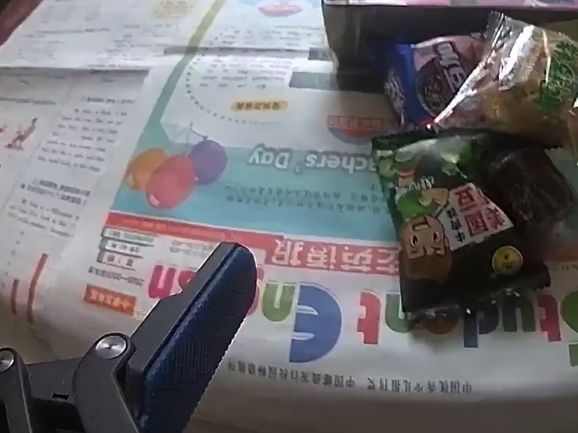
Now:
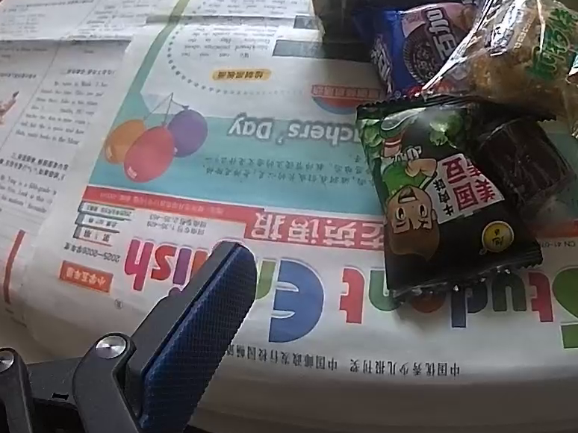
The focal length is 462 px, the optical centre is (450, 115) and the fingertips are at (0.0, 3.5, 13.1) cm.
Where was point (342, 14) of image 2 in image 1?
[355, 47]
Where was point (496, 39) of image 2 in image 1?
[504, 73]
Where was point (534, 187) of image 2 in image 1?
[542, 213]
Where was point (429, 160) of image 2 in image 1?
[441, 189]
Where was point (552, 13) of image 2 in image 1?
[558, 45]
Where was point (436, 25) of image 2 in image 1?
[446, 59]
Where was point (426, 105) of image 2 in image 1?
[438, 137]
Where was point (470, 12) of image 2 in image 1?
[479, 45]
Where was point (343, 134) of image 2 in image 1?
[358, 164]
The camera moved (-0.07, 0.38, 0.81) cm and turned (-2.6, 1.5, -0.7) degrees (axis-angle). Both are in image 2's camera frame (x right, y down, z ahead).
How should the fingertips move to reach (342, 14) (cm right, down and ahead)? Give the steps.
In image 1: (355, 47)
Lens distortion: too large to triangulate
Depth by eye ≈ 21.5 cm
Right of the camera ≈ -5.2 cm
Down from the camera ≈ -4.9 cm
From the fingertips = (right, down, depth) − fingertips = (-5.2, -4.9, 21.5) − (0.0, 3.5, 13.1) = (-5.2, -8.4, 8.4) cm
Between the fingers? no
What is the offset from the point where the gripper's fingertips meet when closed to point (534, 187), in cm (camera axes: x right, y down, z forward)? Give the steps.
In image 1: (542, 213)
Lens distortion: small
With the camera's turn undone = (542, 213) rotated by (2.6, -1.5, 0.7) degrees = (528, 192)
Disparity in x = 528 − 534 = -6 px, too small to triangulate
Depth by eye ≈ 15.7 cm
Right of the camera = (x − centre x) × depth / focal length = (534 − 450) × 15.7 / 462 = 2.9 cm
Down from the camera = (y − centre y) × depth / focal length = (187 − 115) × 15.7 / 462 = 2.4 cm
From the fingertips = (right, down, depth) − fingertips = (2.9, 2.4, 15.7) − (0.0, 3.5, 13.1) = (2.9, -1.1, 2.6) cm
Between the fingers? no
